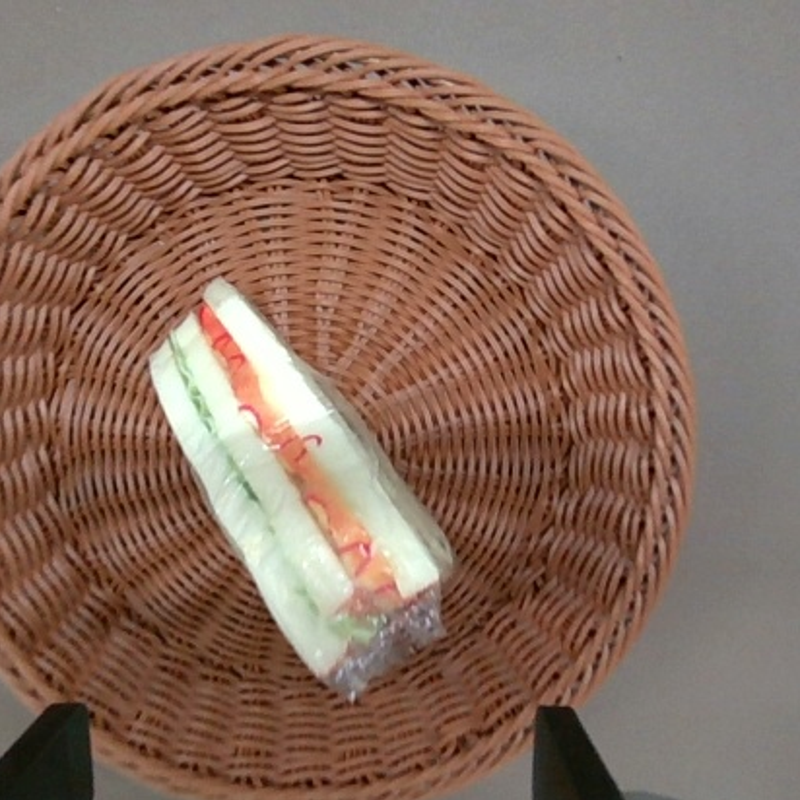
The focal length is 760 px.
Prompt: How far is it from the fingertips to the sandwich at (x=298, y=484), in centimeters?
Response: 8.8 cm.

